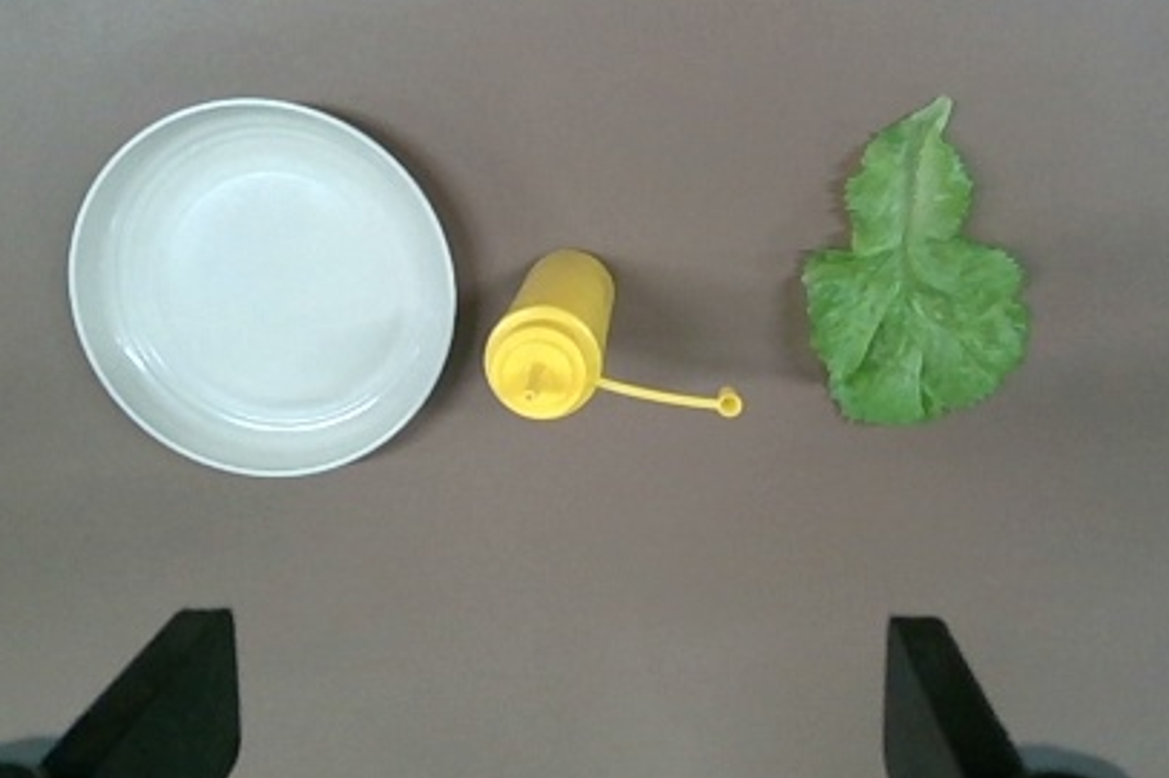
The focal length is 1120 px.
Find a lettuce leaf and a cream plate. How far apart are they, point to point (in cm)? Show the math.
Lettuce leaf: at (914, 308), depth ≈ 57.2 cm
Cream plate: at (265, 300), depth ≈ 58.7 cm
Gap across the image ≈ 33.9 cm
Depth gap = 58.7 − 57.2 = 1.5 cm
Total distance = √(gap across the image² + depth gap²) = √(33.9² + 1.5²) = 33.9 cm
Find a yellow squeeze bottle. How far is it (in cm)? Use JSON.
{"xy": [544, 351], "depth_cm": 43.6}
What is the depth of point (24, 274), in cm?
59.1
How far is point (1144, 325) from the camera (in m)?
0.588
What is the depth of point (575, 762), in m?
0.640
